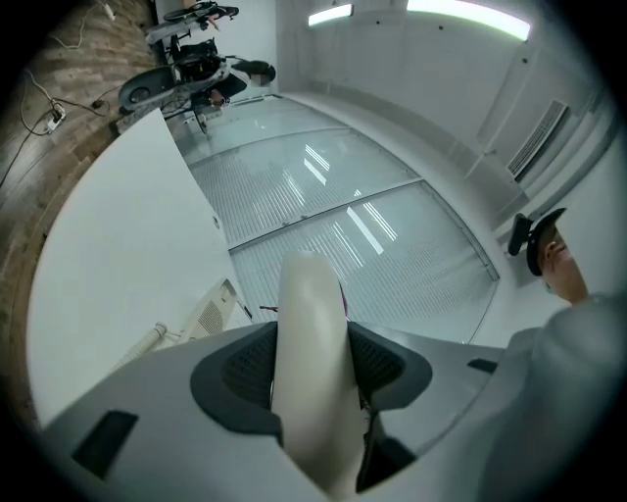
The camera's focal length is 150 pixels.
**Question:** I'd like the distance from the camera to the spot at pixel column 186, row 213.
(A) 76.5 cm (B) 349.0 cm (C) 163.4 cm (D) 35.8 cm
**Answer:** D

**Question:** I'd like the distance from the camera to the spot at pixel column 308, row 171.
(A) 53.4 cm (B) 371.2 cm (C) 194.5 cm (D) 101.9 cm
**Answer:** D

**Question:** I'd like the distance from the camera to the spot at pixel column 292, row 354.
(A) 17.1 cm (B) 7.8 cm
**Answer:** B

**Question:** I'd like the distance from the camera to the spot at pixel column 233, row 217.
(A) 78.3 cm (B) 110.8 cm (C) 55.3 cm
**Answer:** A

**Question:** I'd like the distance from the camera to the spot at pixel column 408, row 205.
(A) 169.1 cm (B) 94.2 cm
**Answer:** B

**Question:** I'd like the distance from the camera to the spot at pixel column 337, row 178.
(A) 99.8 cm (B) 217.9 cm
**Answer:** A

